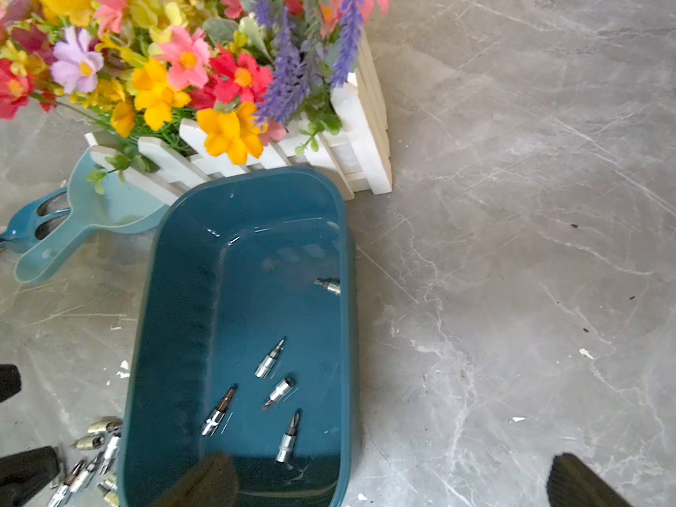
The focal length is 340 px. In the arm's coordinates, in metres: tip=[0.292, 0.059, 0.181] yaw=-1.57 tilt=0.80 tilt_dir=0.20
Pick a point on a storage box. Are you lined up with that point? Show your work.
Storage box: pixel (175, 350)
Spot straight below the gripper: (433, 424)
Error right in the picture ~ -0.210 m
Error up in the picture ~ 0.051 m
Picture right, in the arm's axes = (cos(yaw), sin(yaw)) = (cos(-1.57), sin(-1.57)) = (0.001, -1.000)
Picture up, in the arm's axes = (-sin(yaw), cos(yaw)) = (1.000, 0.001)
Move = error right * picture right + error up * picture up = -0.210 * (0.001, -1.000) + 0.051 * (1.000, 0.001) = (0.051, 0.210) m
Goal = tip + move = (0.292, 0.059) + (0.051, 0.210) = (0.343, 0.269) m
Length of the move = sqrt(0.051**2 + 0.210**2) = 0.216 m
Lined up (within 0.02 m)? 0.216 >= 0.02, so no
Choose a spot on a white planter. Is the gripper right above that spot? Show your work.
White planter: pixel (363, 147)
Spot straight below the gripper: (433, 424)
Error right in the picture ~ -0.043 m
Error up in the picture ~ 0.190 m
Picture right, in the arm's axes = (cos(yaw), sin(yaw)) = (cos(-1.57), sin(-1.57)) = (0.001, -1.000)
Picture up, in the arm's axes = (-sin(yaw), cos(yaw)) = (1.000, 0.001)
Move = error right * picture right + error up * picture up = -0.043 * (0.001, -1.000) + 0.190 * (1.000, 0.001) = (0.190, 0.043) m
Goal = tip + move = (0.292, 0.059) + (0.190, 0.043) = (0.482, 0.102) m
Length of the move = sqrt(0.190**2 + 0.043**2) = 0.195 m
Lined up (within 0.02 m)? 0.195 >= 0.02, so no
